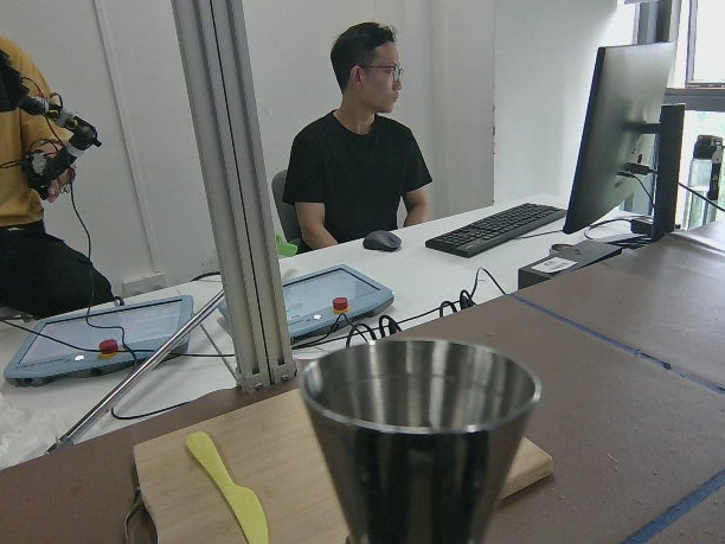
Q: What's the range from the camera to the black shirt @ 358,160 in millimeters? Tell me briefly.
A: The range from the camera to the black shirt @ 358,160 is 1808 millimetres.
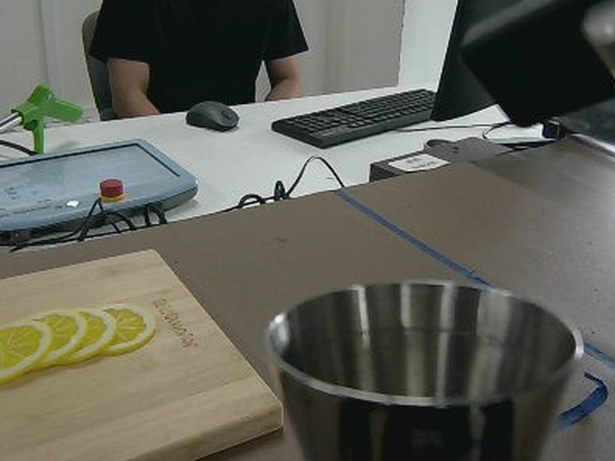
Q: What's the range from the camera to the spot at 95,53 in millimeters? Tell me briefly.
A: The range from the camera to the spot at 95,53 is 1685 millimetres.
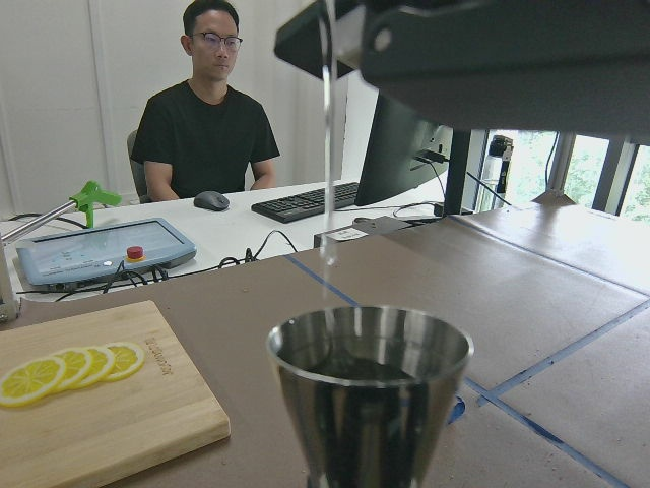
Q: What's the range from the camera to the spot at 72,258 in millimeters? Tell me briefly.
A: The range from the camera to the spot at 72,258 is 883 millimetres.
